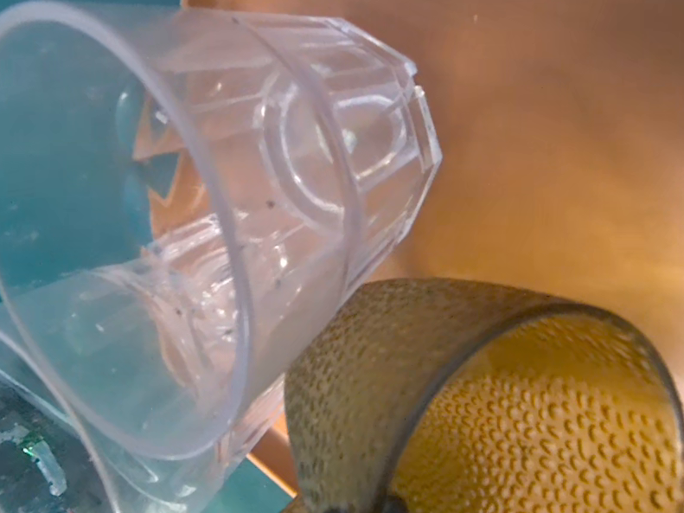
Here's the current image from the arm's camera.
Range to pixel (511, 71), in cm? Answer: 14.2 cm.
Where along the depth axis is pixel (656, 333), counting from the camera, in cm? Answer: 14.7 cm.
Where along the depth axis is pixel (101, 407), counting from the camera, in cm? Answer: 13.1 cm.
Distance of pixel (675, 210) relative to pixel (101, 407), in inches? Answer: 5.3 in.
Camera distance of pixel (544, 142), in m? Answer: 0.145 m.
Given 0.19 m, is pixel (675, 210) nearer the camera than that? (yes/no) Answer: Yes.
